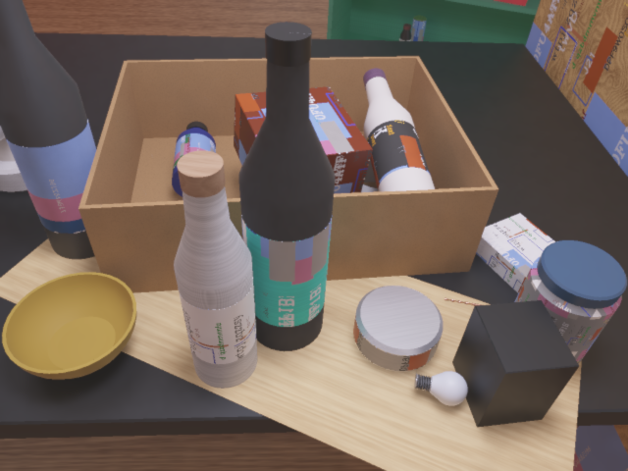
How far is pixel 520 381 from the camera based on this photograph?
416 mm

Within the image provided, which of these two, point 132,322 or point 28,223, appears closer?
point 132,322

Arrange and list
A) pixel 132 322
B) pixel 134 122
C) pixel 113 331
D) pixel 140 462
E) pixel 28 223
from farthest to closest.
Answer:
1. pixel 140 462
2. pixel 134 122
3. pixel 28 223
4. pixel 113 331
5. pixel 132 322

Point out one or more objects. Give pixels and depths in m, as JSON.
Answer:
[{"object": "bottle", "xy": [287, 199], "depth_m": 0.385}, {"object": "can", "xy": [397, 328], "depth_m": 0.497}, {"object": "box", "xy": [512, 362], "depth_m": 0.411}, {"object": "bulb", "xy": [444, 387], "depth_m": 0.464}]

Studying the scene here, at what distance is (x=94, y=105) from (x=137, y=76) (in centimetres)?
17.5

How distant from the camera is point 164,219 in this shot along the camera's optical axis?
1.625 feet

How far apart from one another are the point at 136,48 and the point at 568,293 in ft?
2.87

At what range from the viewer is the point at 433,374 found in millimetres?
503

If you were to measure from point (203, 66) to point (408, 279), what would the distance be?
0.39 metres

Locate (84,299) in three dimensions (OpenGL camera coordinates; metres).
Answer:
(-0.232, -0.065, -0.531)

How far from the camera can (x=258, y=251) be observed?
42.9 cm

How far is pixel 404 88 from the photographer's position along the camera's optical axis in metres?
0.76

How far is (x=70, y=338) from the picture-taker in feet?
1.68

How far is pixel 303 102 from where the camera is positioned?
0.36 metres

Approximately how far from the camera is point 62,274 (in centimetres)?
57.5

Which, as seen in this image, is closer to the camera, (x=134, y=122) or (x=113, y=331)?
(x=113, y=331)

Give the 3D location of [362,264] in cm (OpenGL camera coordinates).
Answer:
(5.3, -3.2, -57.3)

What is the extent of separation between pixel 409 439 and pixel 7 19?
19.22 inches
